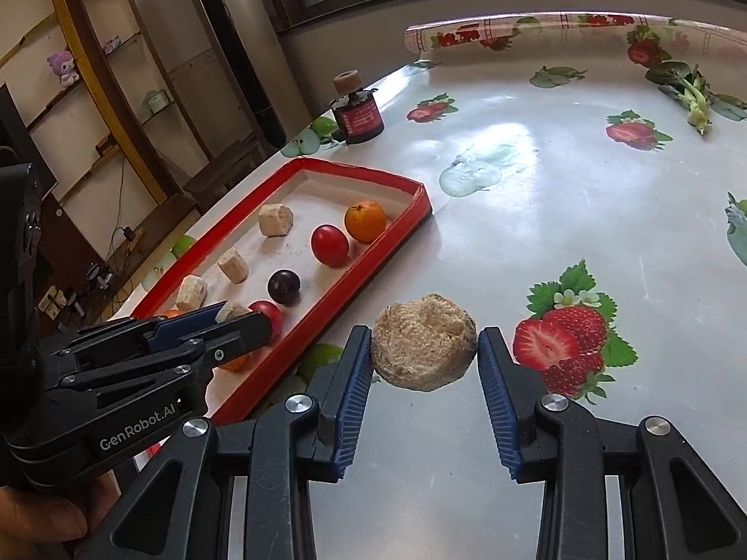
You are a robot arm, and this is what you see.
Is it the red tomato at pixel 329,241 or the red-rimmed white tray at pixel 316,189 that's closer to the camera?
the red tomato
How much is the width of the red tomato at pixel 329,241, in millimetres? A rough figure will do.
about 30 mm
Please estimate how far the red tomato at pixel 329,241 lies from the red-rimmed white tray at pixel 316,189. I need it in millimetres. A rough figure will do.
about 137 mm
